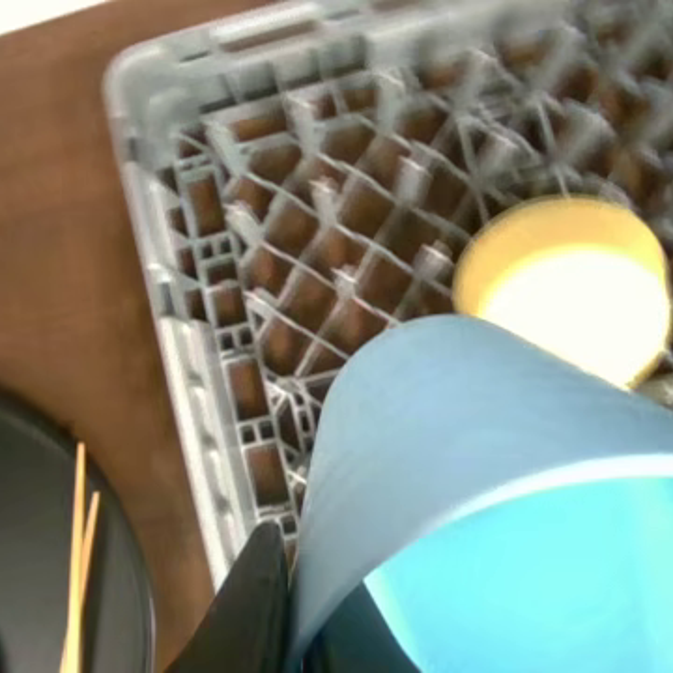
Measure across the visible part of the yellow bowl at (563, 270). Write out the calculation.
Physical span ~ 11.3 cm
Edges: (482, 231), (672, 320)
Span in the image = sqrt((672 - 482)**2 + (320 - 231)**2) = 210 px
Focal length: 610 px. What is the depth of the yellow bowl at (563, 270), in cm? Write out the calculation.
Distance = focal length * physical span / span in the image = 610 * 11.3 / 210 = 32.8 cm
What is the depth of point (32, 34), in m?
0.48
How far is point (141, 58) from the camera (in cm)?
36.8
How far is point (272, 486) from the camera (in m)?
0.42
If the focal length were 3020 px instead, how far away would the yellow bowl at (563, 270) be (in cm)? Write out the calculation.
Distance = focal length * physical span / span in the image = 3020 * 11.3 / 210 = 162.5 cm
